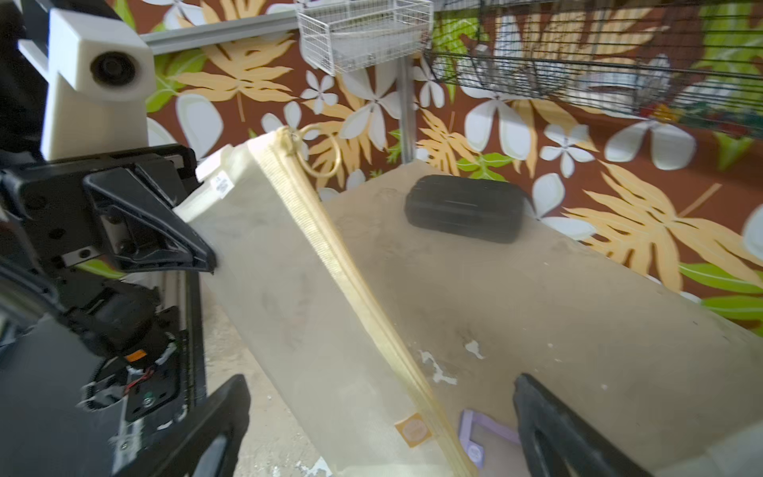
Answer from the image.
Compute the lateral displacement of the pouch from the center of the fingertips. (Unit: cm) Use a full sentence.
The lateral offset of the pouch from the gripper fingertips is 3.6 centimetres left.
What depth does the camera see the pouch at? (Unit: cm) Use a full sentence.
The camera sees the pouch at a depth of 14.4 centimetres.
